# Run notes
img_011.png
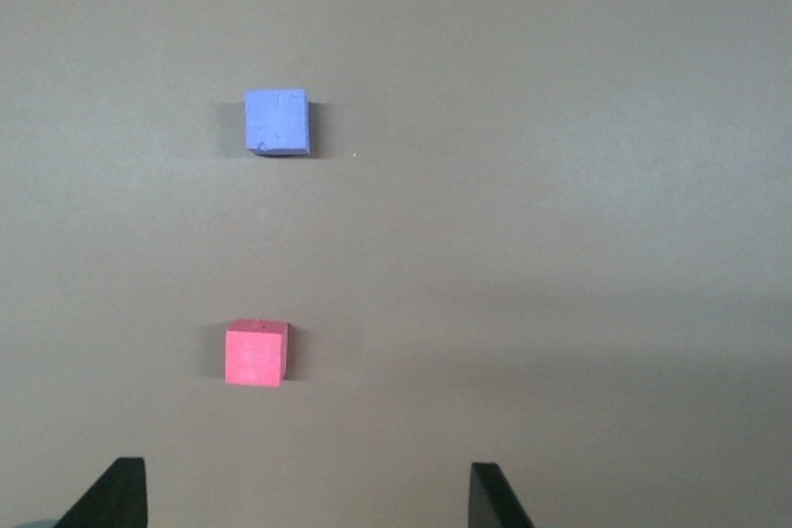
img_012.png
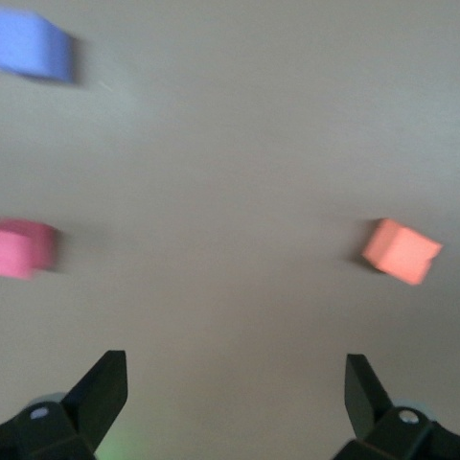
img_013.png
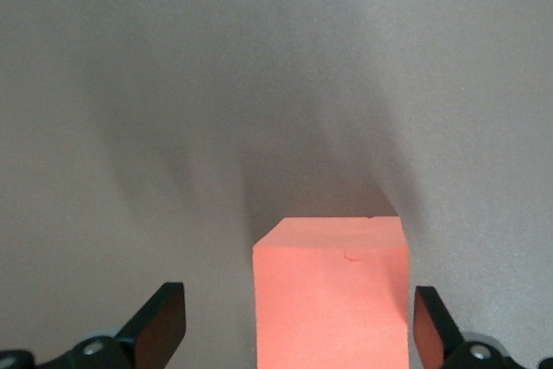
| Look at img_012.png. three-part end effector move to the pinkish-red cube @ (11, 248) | 303 mm left, then 17 mm up, then 302 mm forward. |
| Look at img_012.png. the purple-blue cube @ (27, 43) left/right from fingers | 248 mm left. |
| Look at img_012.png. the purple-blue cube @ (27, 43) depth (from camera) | 408 mm. |
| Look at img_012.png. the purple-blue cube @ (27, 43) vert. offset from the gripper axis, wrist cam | 251 mm up. |
